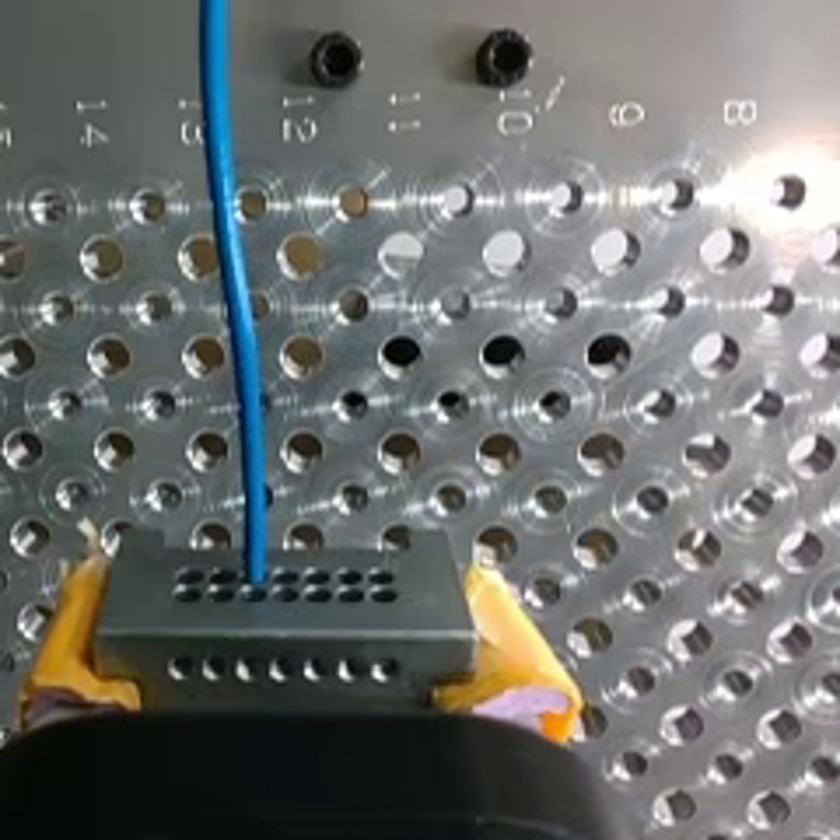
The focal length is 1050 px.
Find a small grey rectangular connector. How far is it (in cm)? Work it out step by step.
Pixel: (344, 638)
Opposite edges: (103, 621), (470, 621)
Size in the image = 470 − 103 = 367 px
Real size ≈ 4.0 cm
Depth = focal length × real size ÷ size in the image = 1050 × 4.0 ÷ 367 = 11.4 cm
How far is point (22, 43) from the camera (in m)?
0.202
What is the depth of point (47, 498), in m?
0.228
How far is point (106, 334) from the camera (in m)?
0.216
